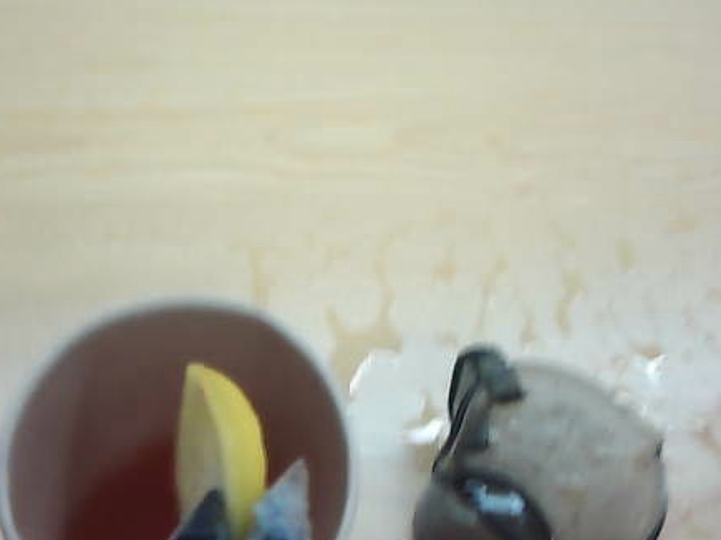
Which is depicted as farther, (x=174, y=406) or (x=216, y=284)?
(x=216, y=284)

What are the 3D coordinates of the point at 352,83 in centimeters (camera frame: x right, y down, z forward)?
(-0.4, -9.8, 39.0)

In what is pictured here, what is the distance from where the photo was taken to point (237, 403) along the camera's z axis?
10.9 centimetres

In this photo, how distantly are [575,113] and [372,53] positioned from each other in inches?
4.53

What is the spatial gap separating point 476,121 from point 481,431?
7.90 inches

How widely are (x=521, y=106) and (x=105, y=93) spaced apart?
0.708ft

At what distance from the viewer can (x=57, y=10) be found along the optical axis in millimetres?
379

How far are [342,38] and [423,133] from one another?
0.081m

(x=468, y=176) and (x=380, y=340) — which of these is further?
(x=468, y=176)

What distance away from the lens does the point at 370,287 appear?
0.311 m

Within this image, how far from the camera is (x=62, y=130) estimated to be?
328 mm

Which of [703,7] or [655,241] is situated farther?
[703,7]

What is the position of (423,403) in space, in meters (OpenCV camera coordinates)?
(0.023, 0.049, 0.283)

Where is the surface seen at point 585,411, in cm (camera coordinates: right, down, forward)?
(6.7, 4.2, 23.3)

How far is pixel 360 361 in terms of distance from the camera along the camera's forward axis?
0.945 ft

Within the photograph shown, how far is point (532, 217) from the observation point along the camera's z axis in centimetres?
35.5

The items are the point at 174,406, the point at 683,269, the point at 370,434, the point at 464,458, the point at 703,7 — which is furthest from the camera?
the point at 703,7

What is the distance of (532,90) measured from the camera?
0.418 metres

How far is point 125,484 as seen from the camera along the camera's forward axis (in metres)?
0.208

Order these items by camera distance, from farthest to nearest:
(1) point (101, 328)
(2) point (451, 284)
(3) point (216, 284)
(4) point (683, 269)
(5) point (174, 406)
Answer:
(4) point (683, 269), (2) point (451, 284), (3) point (216, 284), (5) point (174, 406), (1) point (101, 328)

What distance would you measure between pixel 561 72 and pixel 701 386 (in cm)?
20.0

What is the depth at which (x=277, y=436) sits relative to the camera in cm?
18.2
